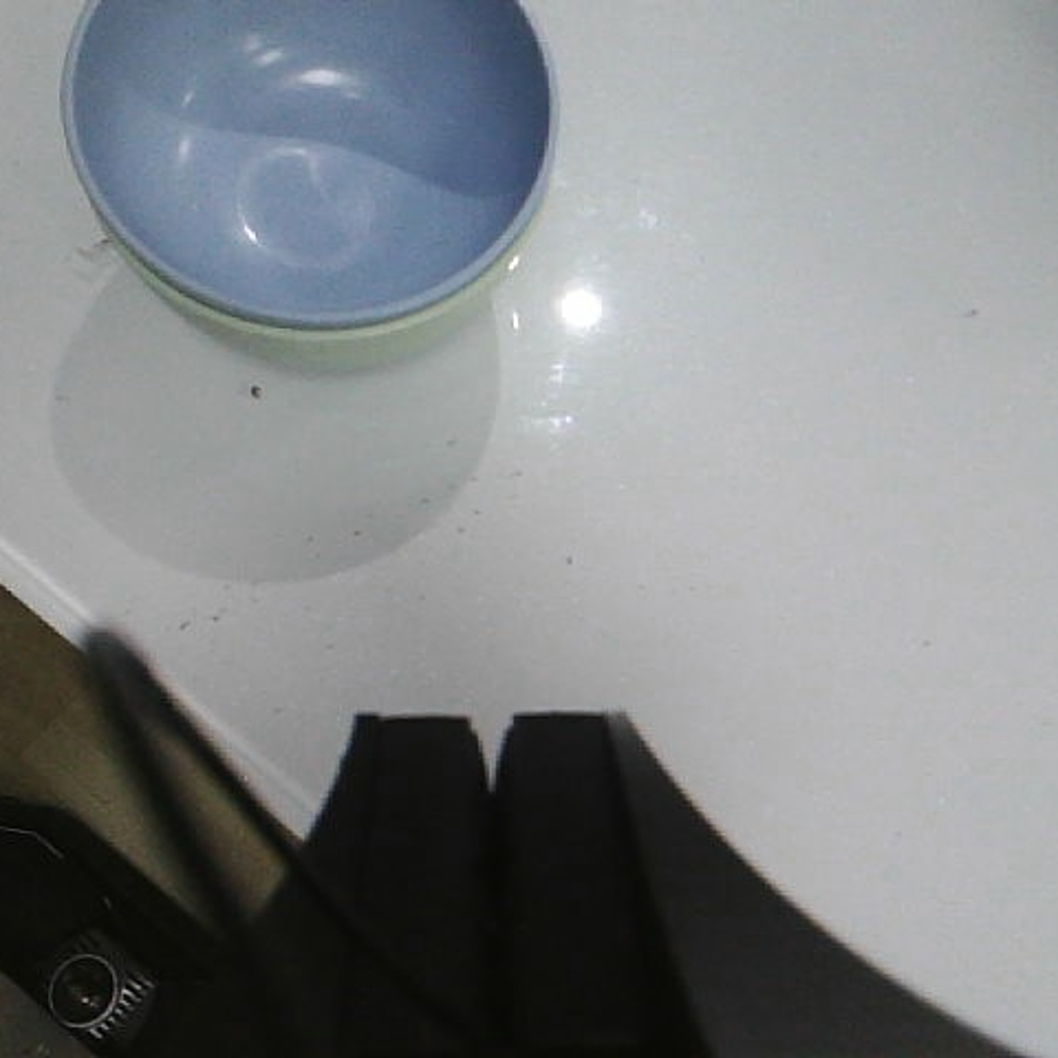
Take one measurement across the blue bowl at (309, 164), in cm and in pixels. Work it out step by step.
Physical size ≈ 12.8 cm
Opposite edges: (76, 165), (547, 165)
Apparent size = 547 - 76 = 471 px
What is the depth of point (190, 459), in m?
0.338
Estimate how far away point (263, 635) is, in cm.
31.8
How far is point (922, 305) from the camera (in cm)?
37.7
